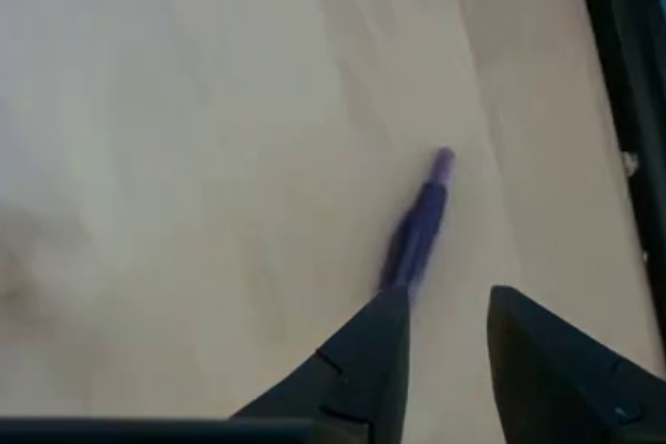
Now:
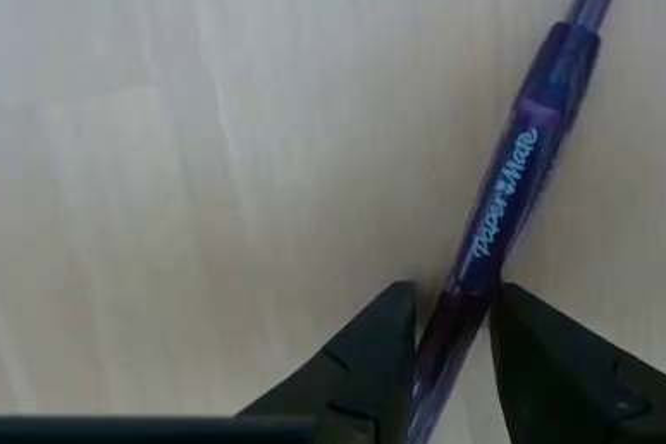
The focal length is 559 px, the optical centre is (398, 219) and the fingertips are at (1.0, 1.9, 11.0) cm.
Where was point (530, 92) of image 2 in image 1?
[411, 218]
